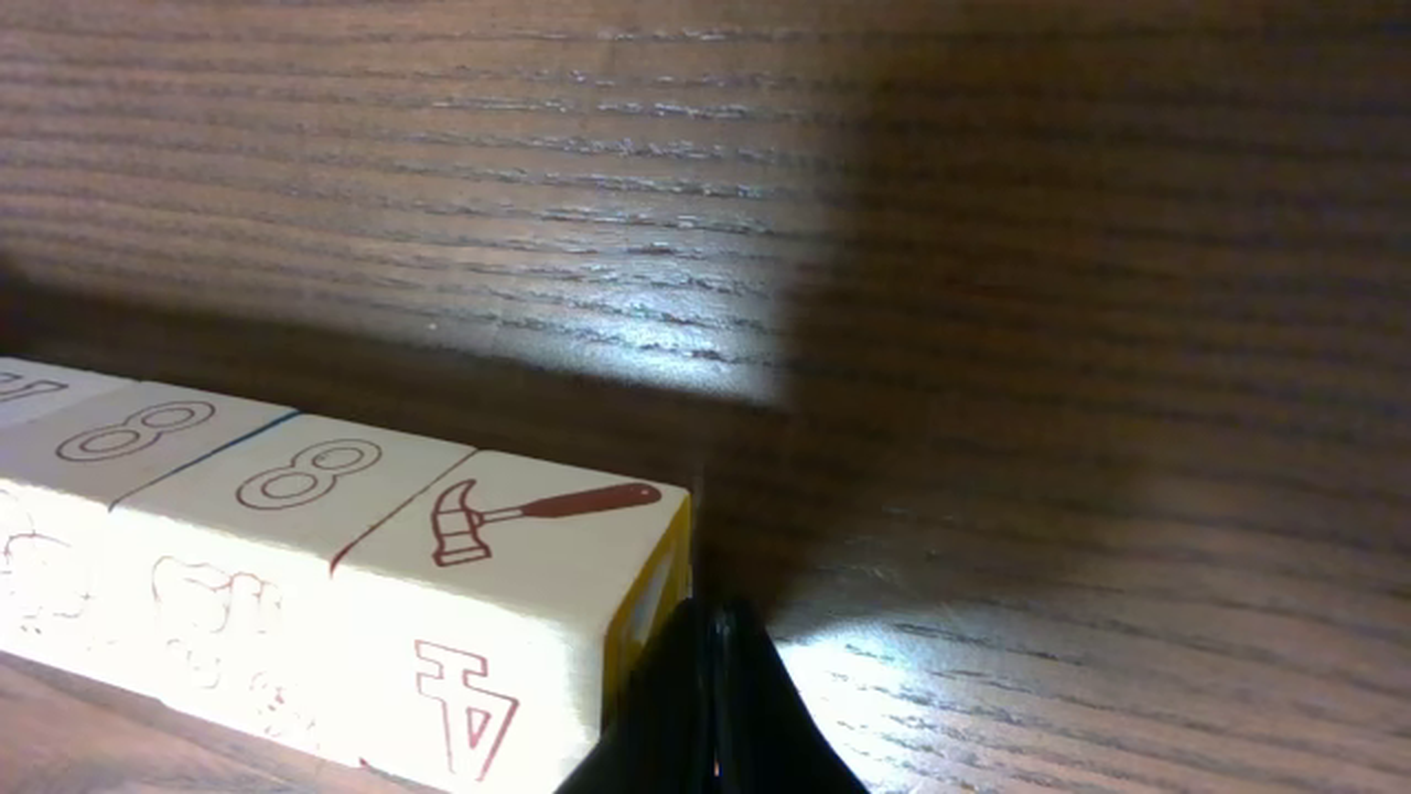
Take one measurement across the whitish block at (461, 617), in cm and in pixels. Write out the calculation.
Actual span ≈ 3.4 cm
Edges: (336, 593), (636, 652)
Apparent span = √((636 - 336)² + (652 - 593)²) = 306 px
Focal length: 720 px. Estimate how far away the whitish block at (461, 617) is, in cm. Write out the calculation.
Distance from the camera = focal length × actual span / apparent span = 720 × 3.4 / 306 = 8.0 cm
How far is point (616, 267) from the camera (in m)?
0.085
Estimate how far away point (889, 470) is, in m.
0.085
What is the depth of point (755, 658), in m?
0.074
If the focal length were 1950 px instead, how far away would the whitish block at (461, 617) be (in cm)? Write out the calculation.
Distance from the camera = focal length × actual span / apparent span = 1950 × 3.4 / 306 = 21.7 cm
